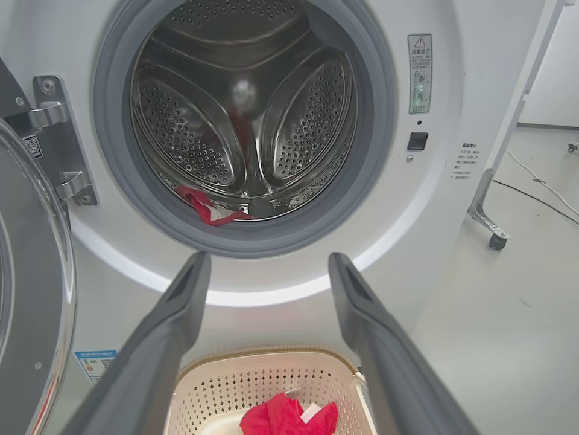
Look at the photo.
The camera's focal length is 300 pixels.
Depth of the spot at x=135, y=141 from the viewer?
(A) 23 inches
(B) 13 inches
(B)
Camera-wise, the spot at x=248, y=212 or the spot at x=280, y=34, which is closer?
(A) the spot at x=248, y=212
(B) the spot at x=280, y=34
(B)
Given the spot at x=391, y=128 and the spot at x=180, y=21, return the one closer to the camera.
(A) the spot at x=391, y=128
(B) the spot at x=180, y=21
(B)
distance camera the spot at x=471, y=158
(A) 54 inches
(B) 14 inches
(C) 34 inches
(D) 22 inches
(B)
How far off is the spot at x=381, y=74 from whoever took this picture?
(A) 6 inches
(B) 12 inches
(B)
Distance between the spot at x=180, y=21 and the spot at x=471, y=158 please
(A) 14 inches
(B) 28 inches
(A)
